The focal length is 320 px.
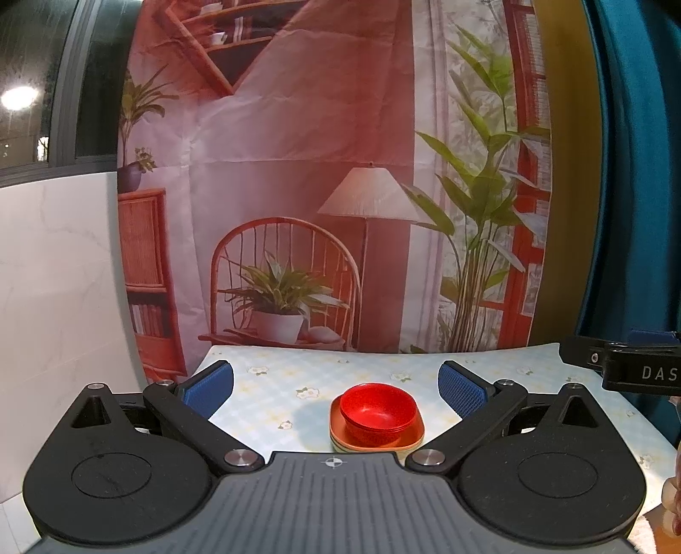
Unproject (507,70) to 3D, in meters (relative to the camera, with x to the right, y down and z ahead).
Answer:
(0.449, -0.561, 0.586)

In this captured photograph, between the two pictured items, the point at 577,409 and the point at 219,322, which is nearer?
the point at 577,409

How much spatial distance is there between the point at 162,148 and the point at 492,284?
0.95m

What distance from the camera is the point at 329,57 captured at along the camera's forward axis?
24.66 inches

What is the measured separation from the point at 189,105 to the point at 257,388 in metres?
0.73

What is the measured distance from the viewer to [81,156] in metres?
0.81

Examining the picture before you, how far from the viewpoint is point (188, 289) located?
0.84m

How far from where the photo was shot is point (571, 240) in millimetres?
745

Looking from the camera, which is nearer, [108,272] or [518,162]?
[518,162]

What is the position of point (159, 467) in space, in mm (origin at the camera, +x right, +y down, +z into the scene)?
(-36, 37, 51)

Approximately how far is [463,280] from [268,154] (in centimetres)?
57.6

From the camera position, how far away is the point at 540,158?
0.65 metres

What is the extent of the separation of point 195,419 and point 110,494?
35 mm

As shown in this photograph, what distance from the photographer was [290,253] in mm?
781

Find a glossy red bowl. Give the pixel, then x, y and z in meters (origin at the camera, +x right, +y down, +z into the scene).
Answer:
[377, 412], at (0.072, 0.204, 0.491)

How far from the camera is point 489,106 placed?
626mm

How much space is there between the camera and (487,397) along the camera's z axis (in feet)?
0.29

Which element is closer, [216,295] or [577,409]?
[577,409]
